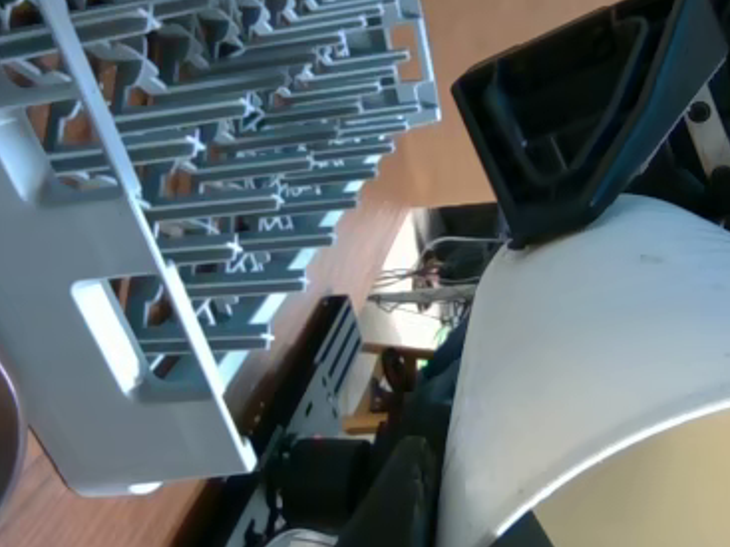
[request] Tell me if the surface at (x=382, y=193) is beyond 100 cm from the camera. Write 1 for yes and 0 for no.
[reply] 0
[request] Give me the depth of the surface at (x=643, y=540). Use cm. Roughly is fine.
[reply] 11 cm.
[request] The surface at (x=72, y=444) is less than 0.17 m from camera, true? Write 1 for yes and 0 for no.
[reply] 0
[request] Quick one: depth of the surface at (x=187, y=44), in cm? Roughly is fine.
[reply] 43 cm.
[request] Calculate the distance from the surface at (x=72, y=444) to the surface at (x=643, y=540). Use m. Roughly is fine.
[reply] 0.28 m.
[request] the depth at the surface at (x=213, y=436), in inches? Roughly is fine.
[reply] 12 in.
